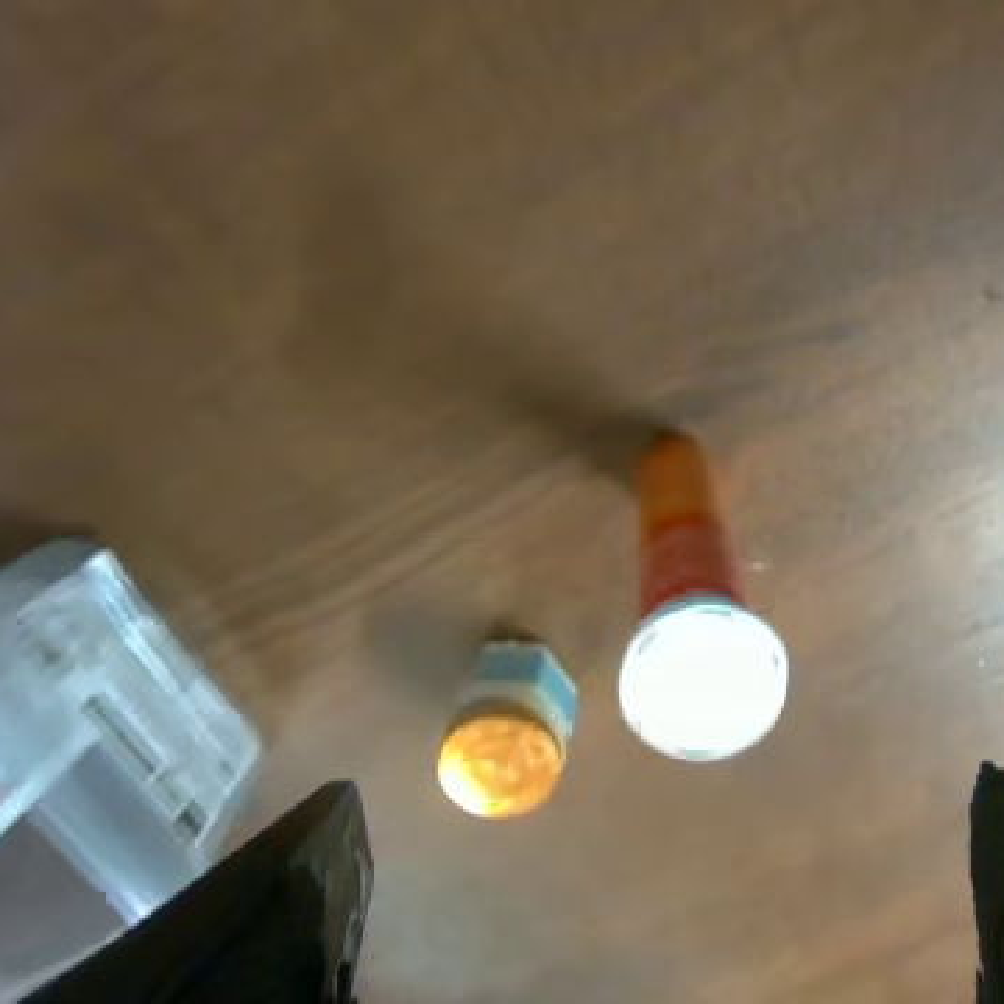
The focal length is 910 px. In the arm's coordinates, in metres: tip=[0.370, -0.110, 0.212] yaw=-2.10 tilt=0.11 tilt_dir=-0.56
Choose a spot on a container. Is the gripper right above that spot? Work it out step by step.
Container: pixel (171, 732)
Where the gripper would land: (635, 398)
Gap right in the image ≈ -0.152 m
Gap up in the image ≈ -0.102 m
Image right, in the arm's axes = (cos(yaw), sin(yaw)) = (cos(-2.10), sin(-2.10)) = (-0.505, -0.863)
Image up, in the arm's axes = (-sin(yaw), cos(yaw)) = (0.863, -0.505)
Move = gap right · image right + gap up · image up = -0.152 · (-0.505, -0.863) + (-0.102) · (0.863, -0.505) = (-0.011, 0.183) m
Target = tip + move = (0.370, -0.110) + (-0.011, 0.183) = (0.359, 0.073) m
Length of the move = √((-0.011)² + 0.183²) = 0.183 m
Lined up (within 0.02 m)? 0.183 ≥ 0.02, so no
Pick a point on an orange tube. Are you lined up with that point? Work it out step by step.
Orange tube: pixel (695, 598)
Where the gripper would land: (635, 398)
Gap right in the image ≈ 0.012 m
Gap up in the image ≈ -0.015 m
Image right, in the arm's axes = (cos(yaw), sin(yaw)) = (cos(-2.10), sin(-2.10)) = (-0.505, -0.863)
Image up, in the arm's axes = (-sin(yaw), cos(yaw)) = (0.863, -0.505)
Move = gap right · image right + gap up · image up = 0.012 · (-0.505, -0.863) + (-0.015) · (0.863, -0.505) = (-0.019, -0.003) m
Target = tip + move = (0.370, -0.110) + (-0.019, -0.003) = (0.351, -0.113) m
Length of the move = √((-0.019)² + (-0.003)²) = 0.019 m
Lined up (within 0.02 m)? 0.019 < 0.02, so yes
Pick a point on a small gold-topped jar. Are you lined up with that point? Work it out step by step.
Small gold-topped jar: pixel (506, 732)
Where the gripper would land: (635, 398)
Gap right in the image ≈ -0.042 m
Gap up in the image ≈ -0.097 m
Image right, in the arm's axes = (cos(yaw), sin(yaw)) = (cos(-2.10), sin(-2.10)) = (-0.505, -0.863)
Image up, in the arm's axes = (-sin(yaw), cos(yaw)) = (0.863, -0.505)
Move = gap right · image right + gap up · image up = -0.042 · (-0.505, -0.863) + (-0.097) · (0.863, -0.505) = (-0.063, 0.085) m
Target = tip + move = (0.370, -0.110) + (-0.063, 0.085) = (0.307, -0.025) m
Length of the move = √((-0.063)² + 0.085²) = 0.106 m
Lined up (within 0.02 m)? 0.106 ≥ 0.02, so no
